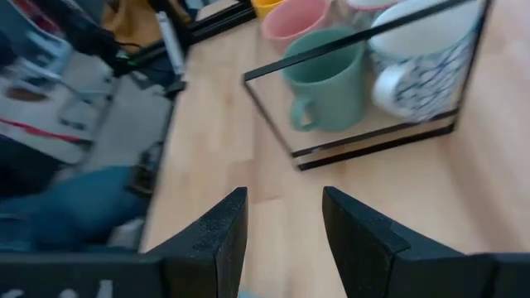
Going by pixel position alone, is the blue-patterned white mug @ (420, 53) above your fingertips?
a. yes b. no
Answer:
a
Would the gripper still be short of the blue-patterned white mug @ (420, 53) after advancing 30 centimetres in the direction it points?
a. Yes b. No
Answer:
b
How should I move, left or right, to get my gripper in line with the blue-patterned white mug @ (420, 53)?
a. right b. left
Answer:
a
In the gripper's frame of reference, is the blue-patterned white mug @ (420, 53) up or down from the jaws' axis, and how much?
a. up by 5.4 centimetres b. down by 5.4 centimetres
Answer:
a
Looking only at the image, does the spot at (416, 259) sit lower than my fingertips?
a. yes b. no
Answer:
a
